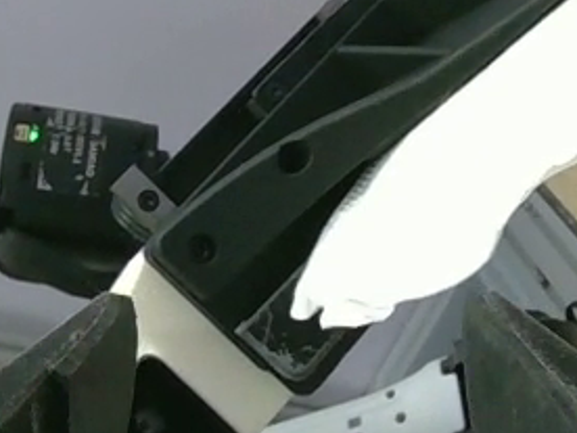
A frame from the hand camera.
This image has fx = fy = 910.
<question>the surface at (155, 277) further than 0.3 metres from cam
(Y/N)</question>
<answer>N</answer>
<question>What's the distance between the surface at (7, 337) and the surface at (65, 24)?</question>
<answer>0.279 metres</answer>
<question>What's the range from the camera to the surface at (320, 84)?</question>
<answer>0.249 metres</answer>
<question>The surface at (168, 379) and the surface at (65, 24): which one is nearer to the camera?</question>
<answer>the surface at (168, 379)</answer>
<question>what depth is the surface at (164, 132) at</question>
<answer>0.701 metres</answer>
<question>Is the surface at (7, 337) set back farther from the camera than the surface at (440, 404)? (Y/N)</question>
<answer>Y</answer>
